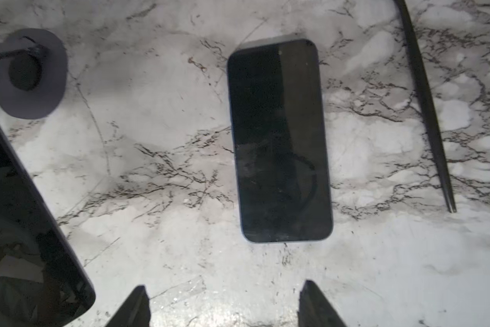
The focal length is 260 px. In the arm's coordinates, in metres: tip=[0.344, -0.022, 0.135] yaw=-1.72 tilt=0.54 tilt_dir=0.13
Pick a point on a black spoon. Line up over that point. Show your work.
Black spoon: at (416, 51)
Where the gripper would land: (235, 225)
Offset right in the image ≈ 0.133 m
Offset up in the image ≈ 0.124 m
Image right, in the arm's axes = (cos(yaw), sin(yaw)) = (cos(-1.72), sin(-1.72)) = (-0.149, -0.989)
Image up, in the arm's axes = (-sin(yaw), cos(yaw)) = (0.989, -0.149)
Move = offset right × image right + offset up × image up = 0.133 × (-0.149, -0.989) + 0.124 × (0.989, -0.149) = (0.103, -0.150) m
Goal = tip + move = (0.344, -0.022) + (0.103, -0.150) = (0.447, -0.172) m
Length of the move = √(0.103² + (-0.150)²) = 0.182 m
Lined up before moving (within 0.02 m)? 0.182 ≥ 0.02, so no
